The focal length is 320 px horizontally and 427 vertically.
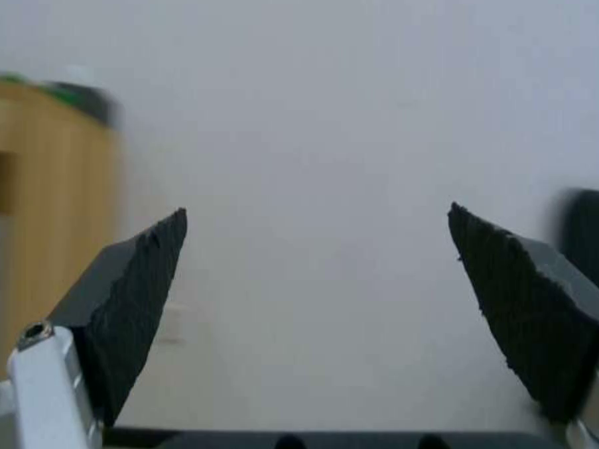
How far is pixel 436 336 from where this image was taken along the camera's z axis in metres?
0.86

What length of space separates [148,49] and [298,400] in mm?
776

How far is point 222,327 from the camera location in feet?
2.76

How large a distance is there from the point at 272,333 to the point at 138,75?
1.958 ft

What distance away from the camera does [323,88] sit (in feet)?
2.68

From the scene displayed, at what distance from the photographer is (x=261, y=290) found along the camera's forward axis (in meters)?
0.84

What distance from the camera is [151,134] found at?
808mm

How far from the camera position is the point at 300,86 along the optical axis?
81.4 centimetres

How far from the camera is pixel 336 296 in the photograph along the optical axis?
2.777 feet

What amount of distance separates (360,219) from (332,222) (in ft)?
0.24

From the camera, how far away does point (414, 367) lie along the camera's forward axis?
86.7cm

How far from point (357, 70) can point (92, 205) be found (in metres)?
0.68

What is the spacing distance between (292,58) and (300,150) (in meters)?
0.17

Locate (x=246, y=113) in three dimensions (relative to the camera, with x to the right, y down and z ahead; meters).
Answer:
(-0.134, -0.210, 0.813)

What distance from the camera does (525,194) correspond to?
856 millimetres

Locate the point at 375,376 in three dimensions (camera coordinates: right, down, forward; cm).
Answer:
(20.0, 30.2, 86.5)

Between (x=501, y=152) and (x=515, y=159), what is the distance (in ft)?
0.14

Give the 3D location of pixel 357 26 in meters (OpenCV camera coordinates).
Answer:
(0.146, -0.373, 0.813)
